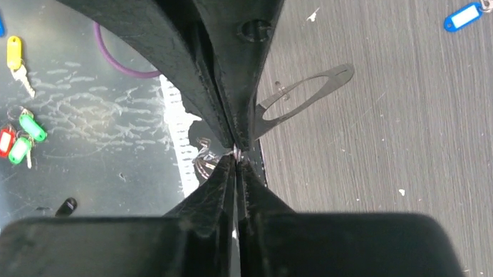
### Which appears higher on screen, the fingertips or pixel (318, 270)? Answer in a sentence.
The fingertips are higher in the camera image.

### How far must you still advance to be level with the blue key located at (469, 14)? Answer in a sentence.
Depth-wise, along the approach, the blue key located at (469, 14) lies in front of the fingers by 27.8 cm.

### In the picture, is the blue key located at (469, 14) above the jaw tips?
Yes.

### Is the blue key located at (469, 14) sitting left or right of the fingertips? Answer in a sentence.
Relative to the gripper, the blue key located at (469, 14) is on the right.

